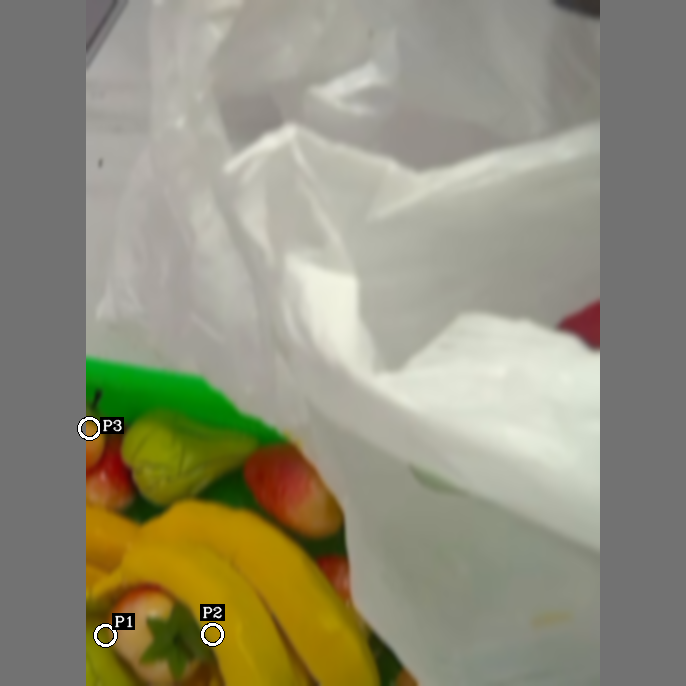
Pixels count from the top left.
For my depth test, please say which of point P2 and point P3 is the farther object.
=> Point P3.
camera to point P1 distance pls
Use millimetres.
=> ~445 mm.
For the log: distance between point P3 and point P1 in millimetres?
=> ~139 mm.
